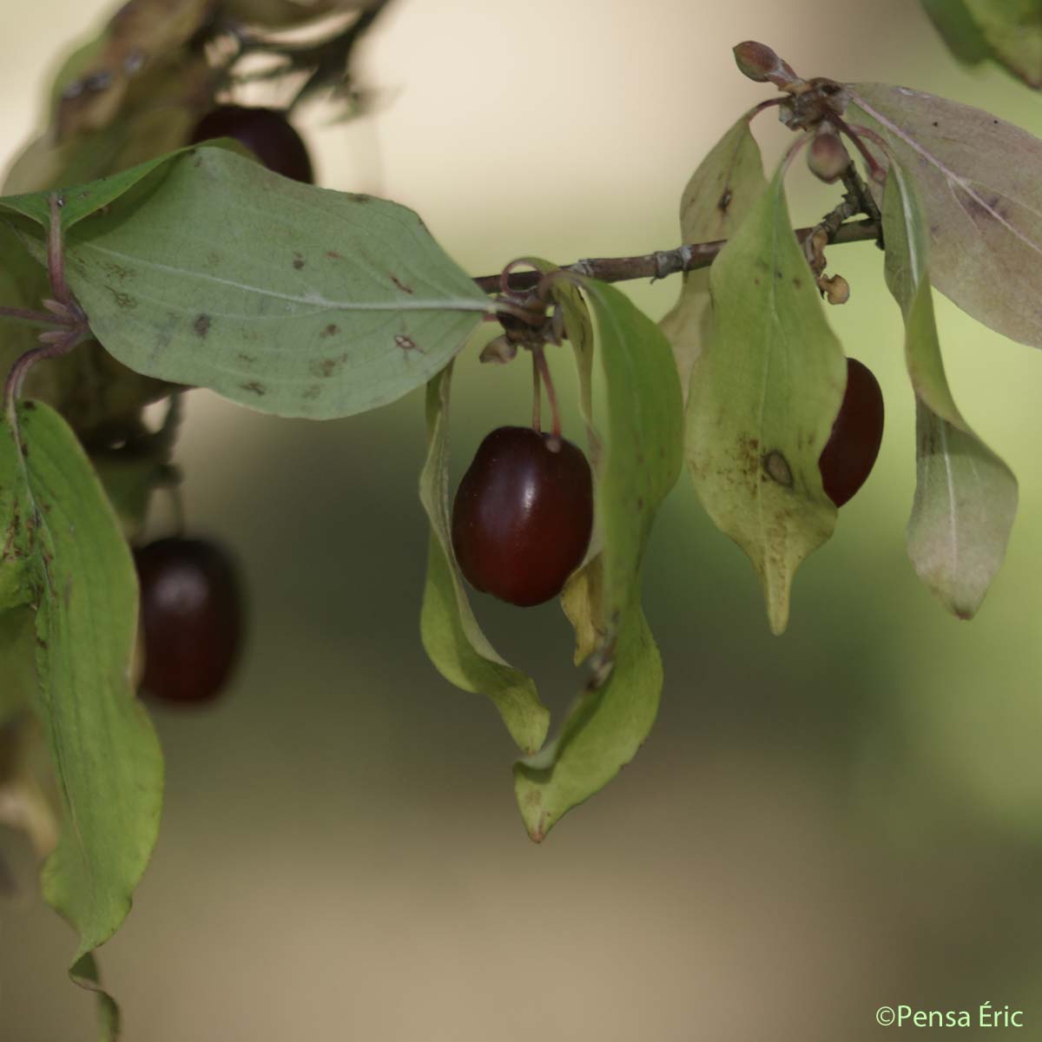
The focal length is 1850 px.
the camera and the green leaf at pixel [615, 567] less than 8.2 cm apart?
No
Estimate depth: the leaf with brown spot at pixel [267, 283].
Around 16.0 cm
Taking depth into account, what's the distance between the leaf with brown spot at pixel [267, 283] and the ripe cornelian cherry fruit at pixel [523, 515]?
Around 3.4 cm
How far off is the pink-tinged leaf at pixel [943, 432] from the brown branch at pixel [665, 260]?
Around 3.1 cm
How far off is the brown branch at pixel [665, 260] from whoever took this picture?
Around 17.6 cm
How far are the green leaf at pixel [615, 567] and the surface at [207, 636] from each other?
Around 10.6 cm
what is distance of the surface at [562, 549] to the camera
Around 18.0 cm
